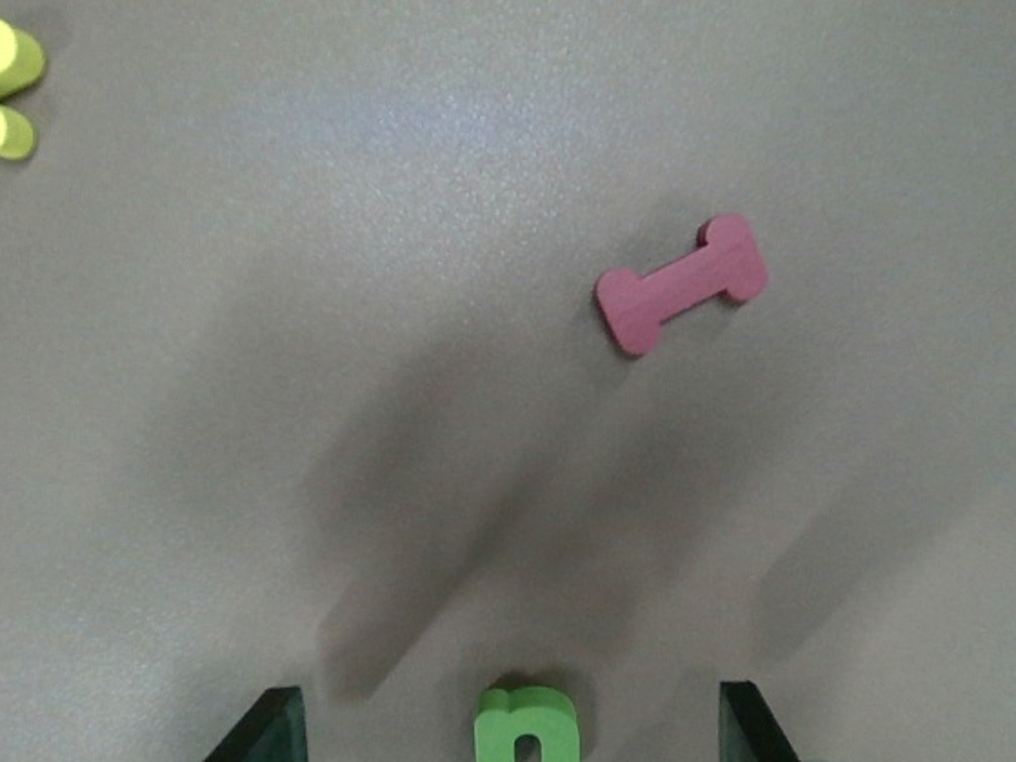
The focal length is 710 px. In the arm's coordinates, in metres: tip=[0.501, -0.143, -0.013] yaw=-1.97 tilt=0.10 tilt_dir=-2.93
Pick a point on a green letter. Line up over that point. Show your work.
Green letter: at (497, 750)
Spot straight below the gripper: (513, 695)
Gap right in the picture ~ -0.003 m
Gap up in the picture ~ -0.006 m
Picture right, in the arm's axes = (cos(yaw), sin(yaw)) = (cos(-1.97), sin(-1.97)) = (-0.389, -0.921)
Picture up, in the arm's axes = (-sin(yaw), cos(yaw)) = (0.921, -0.389)
Move = gap right * picture right + gap up * picture up = -0.003 * (-0.389, -0.921) + (-0.006) * (0.921, -0.389) = (-0.004, 0.005) m
New position = tip + move = (0.501, -0.143) + (-0.004, 0.005) = (0.497, -0.138) m
Distance to move = sqrt((-0.004)**2 + 0.005**2) = 0.006 m
Lined up before moving (within 0.02 m)? 0.006 < 0.02, so yes
